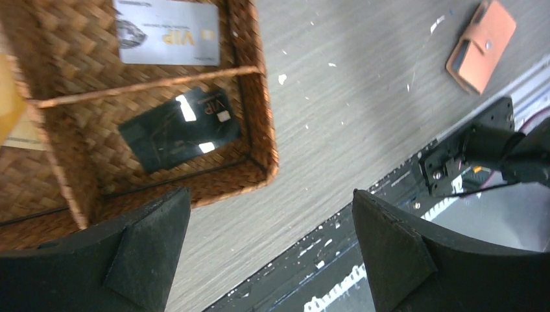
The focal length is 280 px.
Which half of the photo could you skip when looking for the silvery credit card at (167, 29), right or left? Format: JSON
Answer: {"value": "right"}
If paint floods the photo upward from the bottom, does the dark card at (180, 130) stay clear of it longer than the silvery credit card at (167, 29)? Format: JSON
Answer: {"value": "no"}
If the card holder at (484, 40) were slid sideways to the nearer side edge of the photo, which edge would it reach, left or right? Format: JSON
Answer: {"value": "right"}
